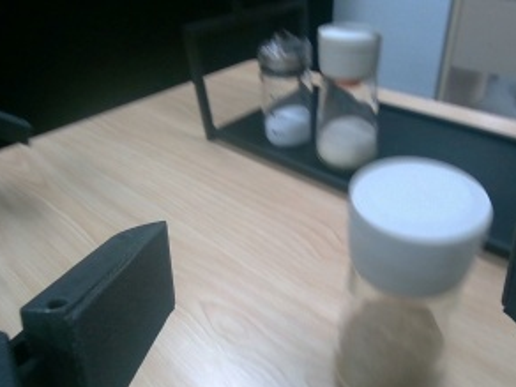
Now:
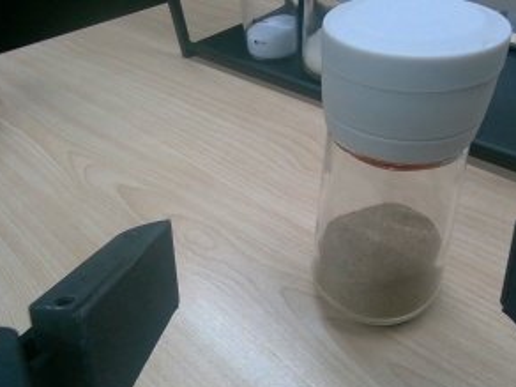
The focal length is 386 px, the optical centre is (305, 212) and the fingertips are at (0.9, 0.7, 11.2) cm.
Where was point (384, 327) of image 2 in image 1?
out of view
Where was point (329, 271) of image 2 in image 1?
[349, 364]
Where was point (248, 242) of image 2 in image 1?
[276, 331]
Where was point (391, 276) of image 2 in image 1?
[401, 373]
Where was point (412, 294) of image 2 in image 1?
out of view
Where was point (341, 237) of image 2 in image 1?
[359, 335]
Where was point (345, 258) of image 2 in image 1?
[362, 355]
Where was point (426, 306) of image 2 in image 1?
out of view
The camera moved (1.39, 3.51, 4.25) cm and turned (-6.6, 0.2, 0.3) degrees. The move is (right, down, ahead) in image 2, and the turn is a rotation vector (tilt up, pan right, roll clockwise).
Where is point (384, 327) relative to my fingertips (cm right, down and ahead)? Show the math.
Match in image 1: out of view, so can't triangulate
Depth ≈ 20.9 cm
Right of the camera = (x - centre x) * depth / focal length = (384 - 305) * 20.9 / 386 = 4.3 cm
Down from the camera = (y - centre y) * depth / focal length = (327 - 212) * 20.9 / 386 = 6.2 cm
Offset = (right, down, depth) - fingertips = (4.3, 6.2, 20.9) - (0.9, 0.7, 11.2) = (3.4, 5.5, 9.7) cm
Between the fingers? no
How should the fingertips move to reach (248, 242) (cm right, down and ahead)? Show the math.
Match in image 1: (276, 331)
Lens distortion: small
With the camera's turn undone = (276, 331) rotated by (6.6, -0.2, -0.3) degrees = (276, 284)
Disparity in y = 284 - 242 = 42 px
Pixels from centre = 284 - 212 = 72 px
Depth = (focal length * move down - pixels from centre * move ahead) / disparity = (386 * 3.51 - 72 * 4.25) / 42 = (1354.86 - 306) / 42 = 1048.86 / 42 = 25.0 cm
Right of the camera = (x - centre x) * depth / focal length = (248 - 305) * 25.0 / 386 = -3.7 cm
Down from the camera = (y - centre y) * depth / focal length = (242 - 212) * 25.0 / 386 = 1.9 cm
Offset = (right, down, depth) - fingertips = (-3.7, 1.9, 25.0) - (0.9, 0.7, 11.2) = (-4.6, 1.2, 13.8) cm
Between the fingers? no
